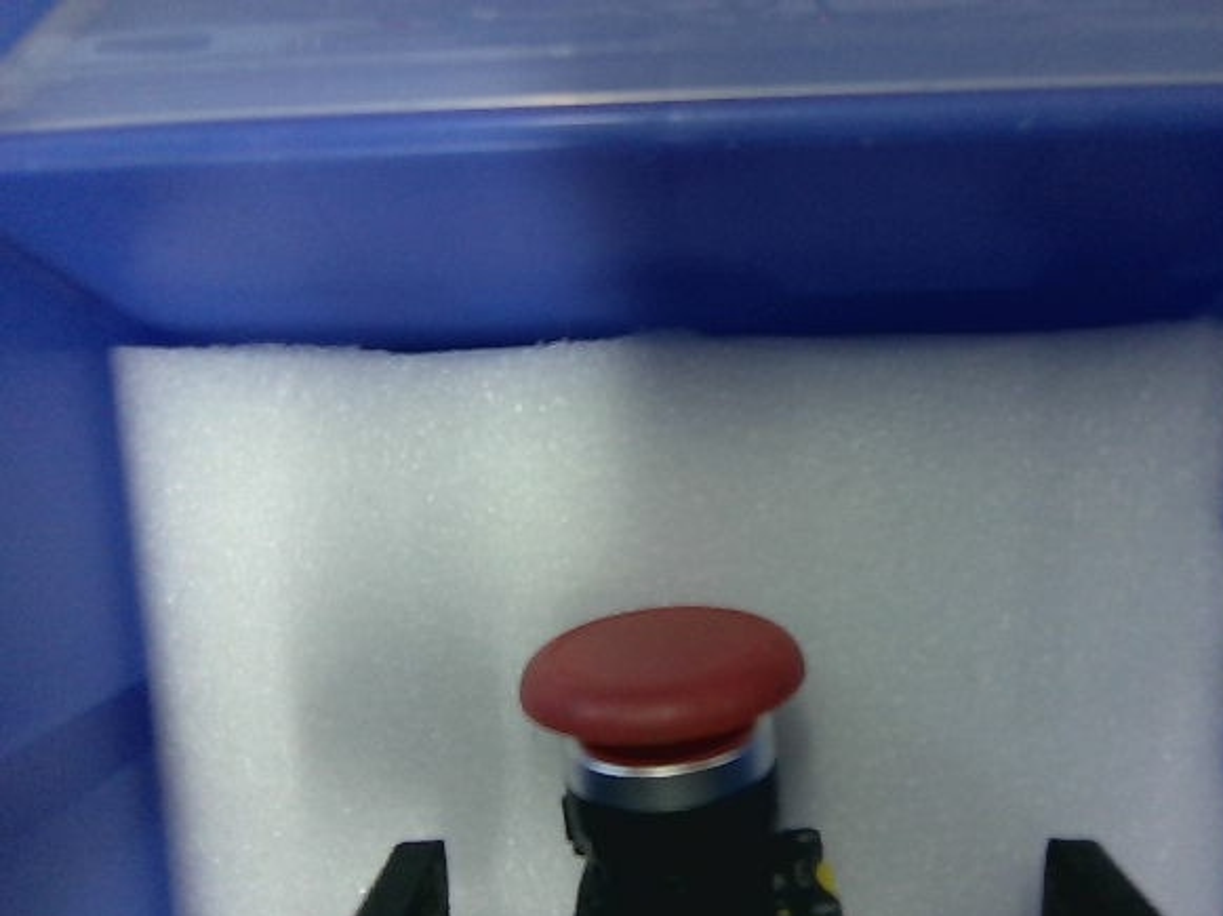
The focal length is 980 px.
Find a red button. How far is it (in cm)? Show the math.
Location: (662, 685)
Opposite edges: (523, 699), (802, 671)
Size in the image = √((802 − 523)² + (699 − 671)²) = 280 px
Physical size ≈ 3.8 cm
Depth = focal length × physical size / size in the image = 980 × 3.8 / 280 = 13.3 cm
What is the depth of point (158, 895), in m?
0.16
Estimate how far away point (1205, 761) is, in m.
0.16
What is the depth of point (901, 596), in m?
0.15
